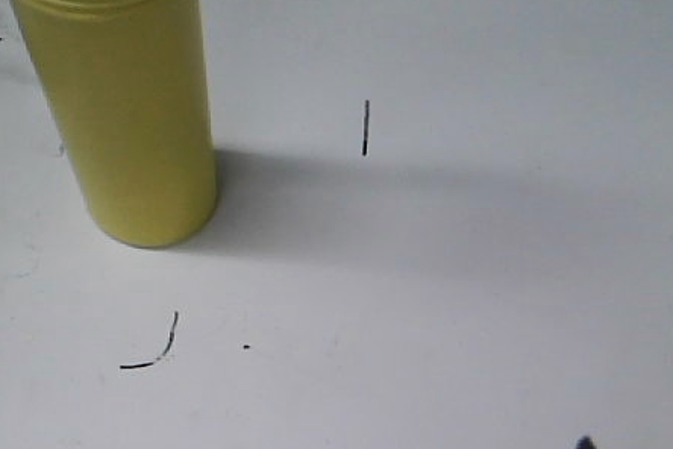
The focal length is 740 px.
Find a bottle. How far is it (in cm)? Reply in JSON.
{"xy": [132, 106], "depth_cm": 27.9}
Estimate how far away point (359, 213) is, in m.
0.385
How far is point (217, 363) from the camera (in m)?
0.342
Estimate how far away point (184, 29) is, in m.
0.267
